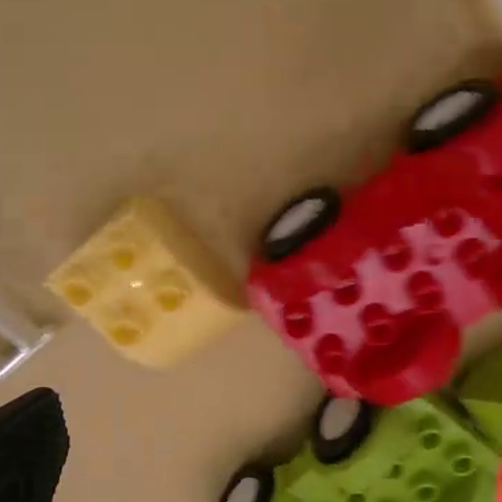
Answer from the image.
Operator: Compared with the studded yellow block at pixel (x=145, y=282), which side edge of the frame is the red car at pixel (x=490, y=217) farther from, right or left?
(A) left (B) right
Robot: (A)
Operator: After turning this image 90 degrees to the right, is the red car in the bottom or top half?
(A) bottom (B) top
Robot: (A)
Operator: Of the two upright gridlines in a rule-of-thirds overlay, which one, right or left, is more distant from the studded yellow block at pixel (x=145, y=282)?
(A) right (B) left
Robot: (A)
